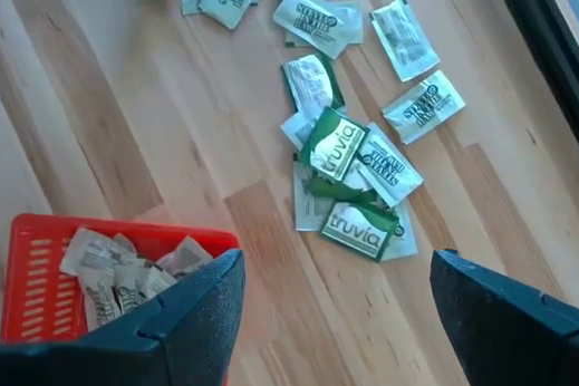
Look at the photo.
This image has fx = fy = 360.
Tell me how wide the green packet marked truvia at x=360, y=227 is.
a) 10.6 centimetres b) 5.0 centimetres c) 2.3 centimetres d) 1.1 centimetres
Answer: b) 5.0 centimetres
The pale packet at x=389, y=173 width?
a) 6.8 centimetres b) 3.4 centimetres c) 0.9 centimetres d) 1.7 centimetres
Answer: b) 3.4 centimetres
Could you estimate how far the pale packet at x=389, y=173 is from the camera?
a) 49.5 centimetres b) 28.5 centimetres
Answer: b) 28.5 centimetres
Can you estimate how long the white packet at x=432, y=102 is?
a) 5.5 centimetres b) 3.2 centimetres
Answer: a) 5.5 centimetres
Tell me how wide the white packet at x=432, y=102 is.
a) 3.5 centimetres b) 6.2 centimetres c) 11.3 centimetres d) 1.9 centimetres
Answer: a) 3.5 centimetres
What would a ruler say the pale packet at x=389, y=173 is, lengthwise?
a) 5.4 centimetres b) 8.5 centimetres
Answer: a) 5.4 centimetres
